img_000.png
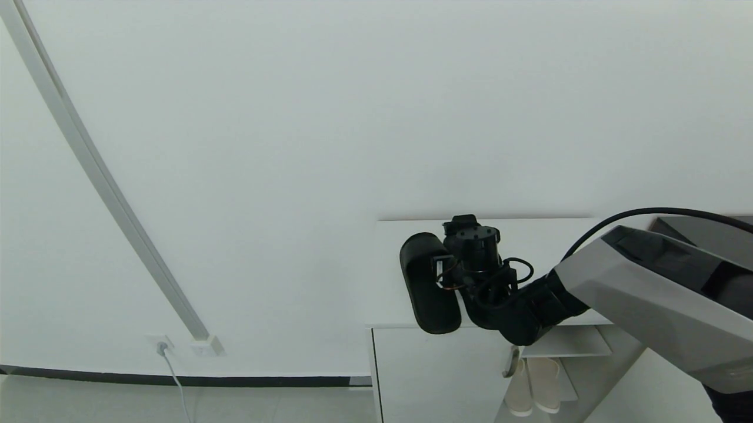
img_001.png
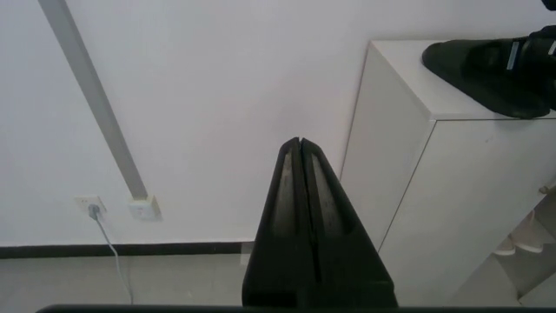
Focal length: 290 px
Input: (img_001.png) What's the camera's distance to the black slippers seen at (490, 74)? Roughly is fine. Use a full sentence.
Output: Seen from the camera, the black slippers seen at (490, 74) lies at a depth of 36 cm.
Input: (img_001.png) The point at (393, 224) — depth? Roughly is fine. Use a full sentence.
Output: The point at (393, 224) has a depth from the camera of 44 cm.
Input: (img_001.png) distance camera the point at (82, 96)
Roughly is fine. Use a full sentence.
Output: The estimated depth of the point at (82, 96) from the camera is 56 cm.
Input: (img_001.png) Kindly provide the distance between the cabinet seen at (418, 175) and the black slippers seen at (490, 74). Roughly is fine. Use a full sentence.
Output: Taking depth into account, the cabinet seen at (418, 175) and the black slippers seen at (490, 74) are 16 cm apart.
